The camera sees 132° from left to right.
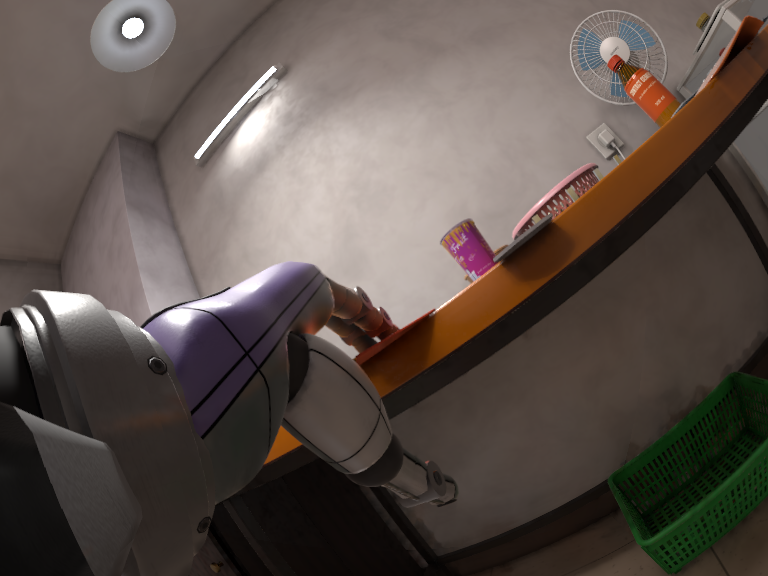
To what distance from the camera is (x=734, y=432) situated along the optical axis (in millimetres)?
452

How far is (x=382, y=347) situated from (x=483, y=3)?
131.5cm

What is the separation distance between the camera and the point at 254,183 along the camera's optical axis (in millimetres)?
1191

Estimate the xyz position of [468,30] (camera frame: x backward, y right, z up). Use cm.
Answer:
(-88.7, 29.1, 88.7)

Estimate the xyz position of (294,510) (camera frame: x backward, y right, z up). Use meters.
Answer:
(-0.707, -0.230, -0.572)

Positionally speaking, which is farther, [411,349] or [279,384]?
[411,349]

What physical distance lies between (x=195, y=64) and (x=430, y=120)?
1432mm

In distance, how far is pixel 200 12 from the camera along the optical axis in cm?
108.8

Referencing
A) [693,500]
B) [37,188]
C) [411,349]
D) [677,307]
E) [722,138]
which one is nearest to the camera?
[411,349]

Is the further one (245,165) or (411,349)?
(245,165)

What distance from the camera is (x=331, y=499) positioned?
828 millimetres

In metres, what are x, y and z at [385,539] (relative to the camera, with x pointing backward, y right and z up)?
(-0.853, 0.005, -0.799)

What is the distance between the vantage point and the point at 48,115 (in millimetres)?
919

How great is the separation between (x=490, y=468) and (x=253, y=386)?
3.159 ft

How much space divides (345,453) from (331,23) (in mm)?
1575

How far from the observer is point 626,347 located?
0.703m

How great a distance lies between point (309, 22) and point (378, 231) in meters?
1.101

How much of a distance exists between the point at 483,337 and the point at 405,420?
667 millimetres

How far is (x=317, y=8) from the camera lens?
3.770 ft

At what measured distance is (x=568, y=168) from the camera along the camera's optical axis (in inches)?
30.58

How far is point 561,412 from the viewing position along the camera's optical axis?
761mm

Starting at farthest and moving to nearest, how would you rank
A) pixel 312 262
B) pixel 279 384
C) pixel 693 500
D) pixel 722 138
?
pixel 312 262 > pixel 693 500 > pixel 722 138 > pixel 279 384

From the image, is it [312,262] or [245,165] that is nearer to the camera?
[312,262]
